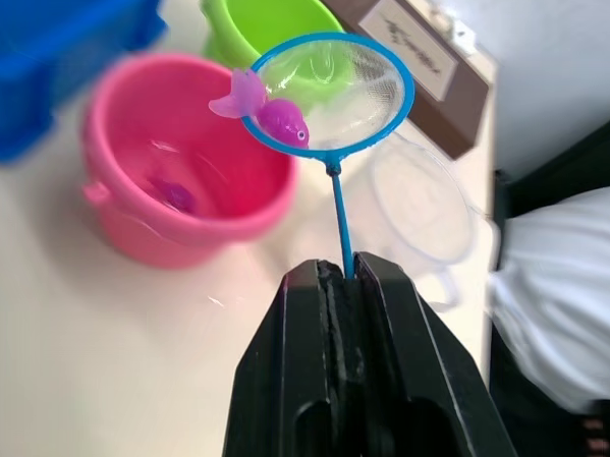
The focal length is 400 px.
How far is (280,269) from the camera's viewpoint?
11.71 inches

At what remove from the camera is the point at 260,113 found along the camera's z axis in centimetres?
17.1

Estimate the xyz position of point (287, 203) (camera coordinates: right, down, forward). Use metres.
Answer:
(-0.009, -0.014, 0.220)

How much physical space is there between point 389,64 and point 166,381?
0.21 meters

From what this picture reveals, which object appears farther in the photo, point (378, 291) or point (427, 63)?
point (427, 63)

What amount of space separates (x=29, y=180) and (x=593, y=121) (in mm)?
961

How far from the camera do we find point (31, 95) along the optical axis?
21.3 centimetres

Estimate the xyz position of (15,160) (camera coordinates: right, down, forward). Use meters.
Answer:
(-0.172, -0.041, 0.237)

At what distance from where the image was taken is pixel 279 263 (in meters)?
0.30

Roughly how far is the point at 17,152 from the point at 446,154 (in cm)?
43.3

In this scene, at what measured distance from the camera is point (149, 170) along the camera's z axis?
259 millimetres

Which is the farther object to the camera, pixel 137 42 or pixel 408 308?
pixel 137 42

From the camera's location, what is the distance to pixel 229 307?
0.875ft

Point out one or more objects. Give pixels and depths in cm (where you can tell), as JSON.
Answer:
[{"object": "net", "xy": [330, 93]}, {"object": "pink bucket", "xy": [178, 159], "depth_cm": 27.3}, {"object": "clear cup", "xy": [422, 205]}, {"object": "pink fish", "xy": [270, 109], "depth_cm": 17.0}]

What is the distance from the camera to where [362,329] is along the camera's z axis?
0.07 meters

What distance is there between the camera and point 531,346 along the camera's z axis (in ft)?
2.21

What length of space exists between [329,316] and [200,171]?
0.743 feet

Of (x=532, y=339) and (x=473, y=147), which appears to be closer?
(x=473, y=147)
